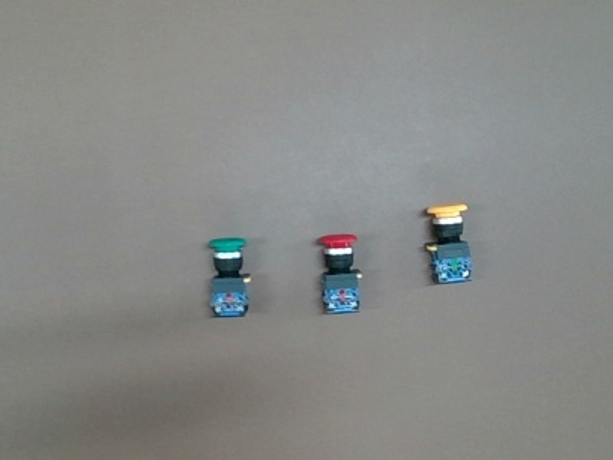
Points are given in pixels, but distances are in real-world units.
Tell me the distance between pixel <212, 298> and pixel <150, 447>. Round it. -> 18 centimeters
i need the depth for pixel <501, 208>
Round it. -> 62 centimeters
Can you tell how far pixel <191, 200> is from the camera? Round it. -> 60 centimeters
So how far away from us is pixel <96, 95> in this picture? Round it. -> 59 centimeters
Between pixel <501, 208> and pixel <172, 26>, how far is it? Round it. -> 39 centimeters
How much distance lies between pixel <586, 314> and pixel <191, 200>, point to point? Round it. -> 43 centimeters
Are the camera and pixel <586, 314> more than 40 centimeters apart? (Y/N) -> Y
